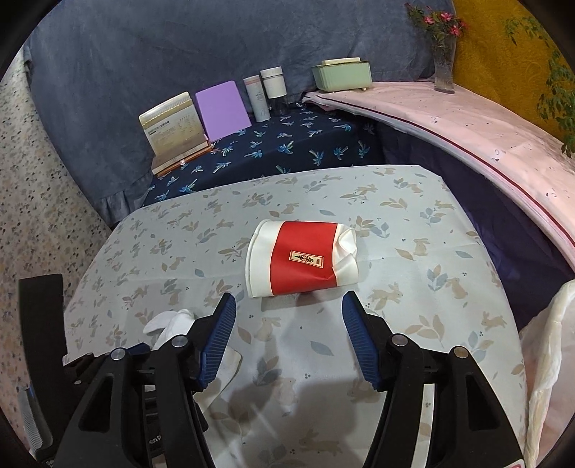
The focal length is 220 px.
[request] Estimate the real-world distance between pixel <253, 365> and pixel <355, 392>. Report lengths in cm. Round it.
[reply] 8
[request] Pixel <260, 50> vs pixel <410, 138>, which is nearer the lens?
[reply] pixel <410, 138>
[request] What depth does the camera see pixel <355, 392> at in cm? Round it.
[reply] 12
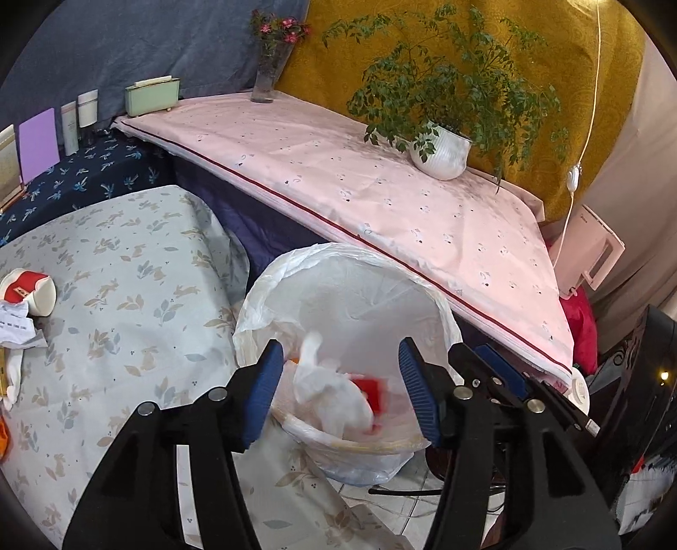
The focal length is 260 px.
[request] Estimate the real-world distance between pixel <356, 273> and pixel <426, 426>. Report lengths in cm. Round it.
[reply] 29
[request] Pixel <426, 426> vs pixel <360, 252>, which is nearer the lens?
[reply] pixel <426, 426>
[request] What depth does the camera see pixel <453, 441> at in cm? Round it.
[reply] 6
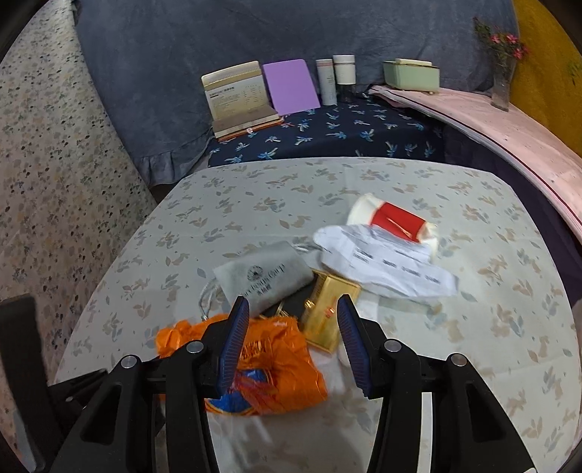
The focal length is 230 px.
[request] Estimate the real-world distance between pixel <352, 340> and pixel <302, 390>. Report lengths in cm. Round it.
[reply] 8
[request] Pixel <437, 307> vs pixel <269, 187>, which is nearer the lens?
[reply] pixel <437, 307>
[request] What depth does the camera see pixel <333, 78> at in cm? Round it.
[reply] 71
